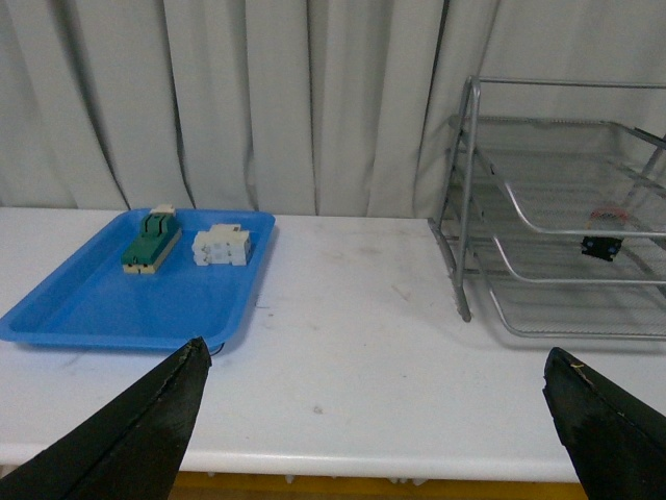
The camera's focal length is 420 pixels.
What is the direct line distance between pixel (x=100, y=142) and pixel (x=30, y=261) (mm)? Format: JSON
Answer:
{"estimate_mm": 227}
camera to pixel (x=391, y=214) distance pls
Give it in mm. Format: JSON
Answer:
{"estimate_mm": 756}
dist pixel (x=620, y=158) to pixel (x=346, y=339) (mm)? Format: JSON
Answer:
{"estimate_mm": 543}
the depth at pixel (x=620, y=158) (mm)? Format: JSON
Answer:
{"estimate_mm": 662}
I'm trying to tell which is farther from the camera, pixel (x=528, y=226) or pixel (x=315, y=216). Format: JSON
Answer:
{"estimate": "pixel (x=315, y=216)"}
